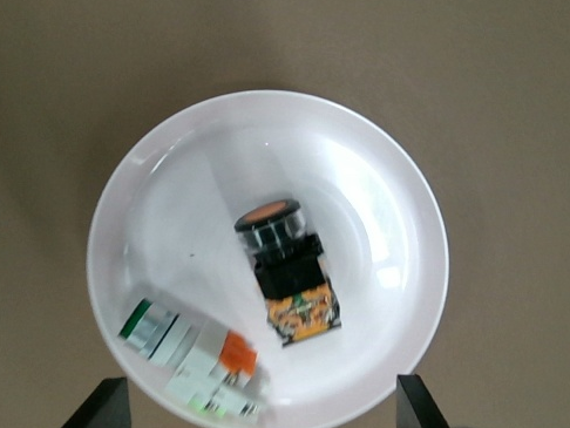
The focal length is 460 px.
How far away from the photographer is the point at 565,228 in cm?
24.4

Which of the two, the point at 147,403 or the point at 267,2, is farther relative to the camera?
the point at 147,403

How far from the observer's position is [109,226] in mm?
233

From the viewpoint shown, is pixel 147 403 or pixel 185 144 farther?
pixel 147 403

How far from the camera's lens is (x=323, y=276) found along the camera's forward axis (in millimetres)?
219

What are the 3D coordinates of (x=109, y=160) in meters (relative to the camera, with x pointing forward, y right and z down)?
(0.240, -0.092, -0.028)

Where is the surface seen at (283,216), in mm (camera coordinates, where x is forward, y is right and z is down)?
(217, -1, 1)

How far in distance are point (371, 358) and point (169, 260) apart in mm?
123

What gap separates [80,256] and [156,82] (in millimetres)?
103

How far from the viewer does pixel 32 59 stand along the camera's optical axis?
0.231 meters

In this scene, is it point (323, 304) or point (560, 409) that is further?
point (560, 409)

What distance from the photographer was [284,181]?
23.8 cm

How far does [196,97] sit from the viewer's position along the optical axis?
23.4cm

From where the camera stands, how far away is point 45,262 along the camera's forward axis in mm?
250

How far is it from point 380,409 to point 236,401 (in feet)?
0.302

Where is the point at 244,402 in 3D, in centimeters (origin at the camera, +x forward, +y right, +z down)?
(22.6, -2.0, 9.5)

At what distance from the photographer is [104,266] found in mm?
236

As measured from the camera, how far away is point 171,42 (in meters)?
0.229

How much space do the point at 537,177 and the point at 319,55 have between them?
13.3 centimetres

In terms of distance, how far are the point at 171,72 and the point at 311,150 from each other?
0.267 ft

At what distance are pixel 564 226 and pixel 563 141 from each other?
0.047m
